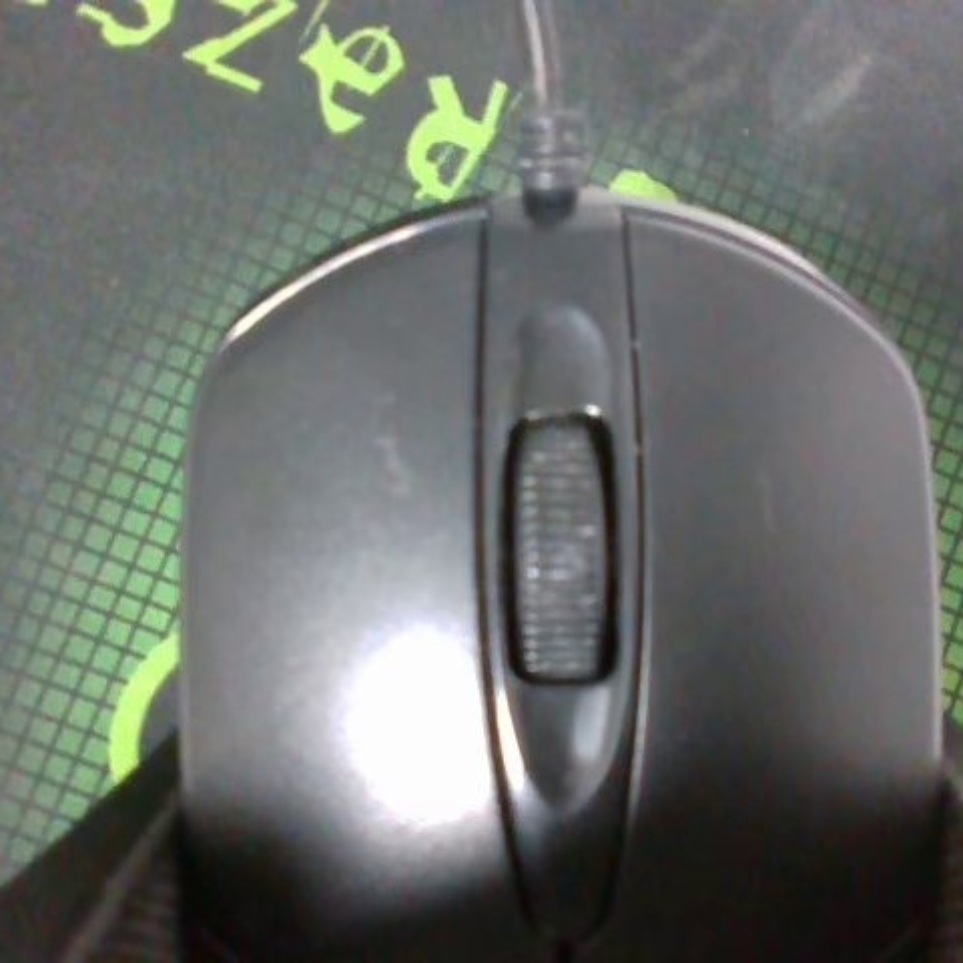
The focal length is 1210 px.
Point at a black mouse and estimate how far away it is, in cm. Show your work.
Pixel: (552, 604)
Edge pixels: (183, 576), (935, 576)
Size in pixels = 935 - 183 = 752 px
Physical size ≈ 5.3 cm
Depth = focal length × physical size / size in pixels = 1210 × 5.3 / 752 = 8.5 cm
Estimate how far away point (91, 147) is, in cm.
16.6
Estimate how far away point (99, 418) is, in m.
0.163
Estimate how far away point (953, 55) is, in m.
0.179
